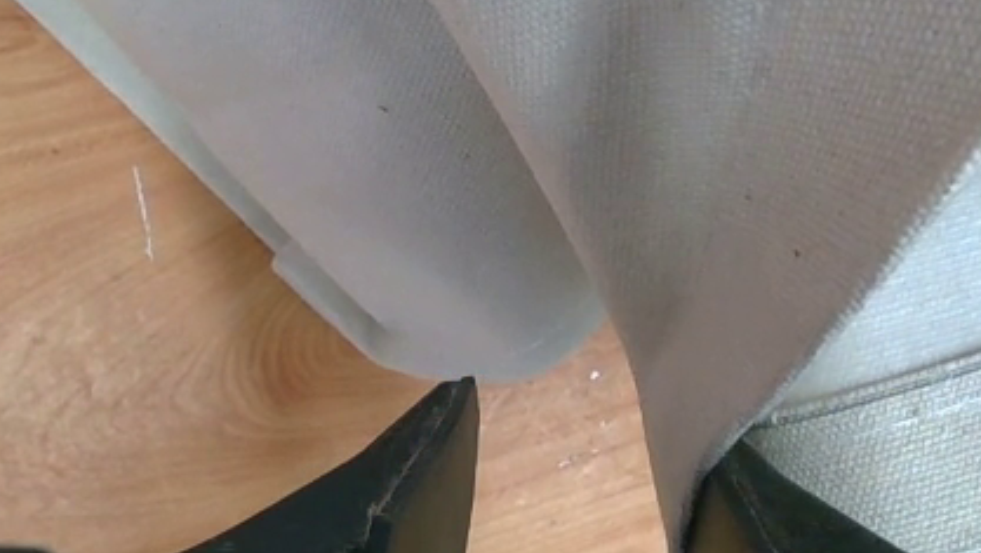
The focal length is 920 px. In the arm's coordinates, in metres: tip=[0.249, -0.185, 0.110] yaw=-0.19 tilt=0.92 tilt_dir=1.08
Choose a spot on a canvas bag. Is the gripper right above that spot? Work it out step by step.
Canvas bag: at (801, 38)
Going straight down, the gripper lands at: (464, 375)
Gap right in the picture ≈ -0.006 m (measured parallel to the ground, though from here the point appears right of the landing spot)
Gap up in the picture ≈ 0.044 m
Picture right, in the arm's axes = (cos(yaw), sin(yaw)) = (cos(-0.19), sin(-0.19)) = (0.982, -0.189)
Picture up, in the arm's axes = (-sin(yaw), cos(yaw)) = (0.189, 0.982)
Move = gap right · picture right + gap up · picture up = -0.006 · (0.982, -0.189) + 0.044 · (0.189, 0.982) = (0.002, 0.044) m
Goal = tip + move = (0.249, -0.185) + (0.002, 0.044) = (0.251, -0.141) m
Length of the move = √(0.002² + 0.044²) = 0.044 m
Lined up (within 0.02 m)? 0.044 ≥ 0.02, so no
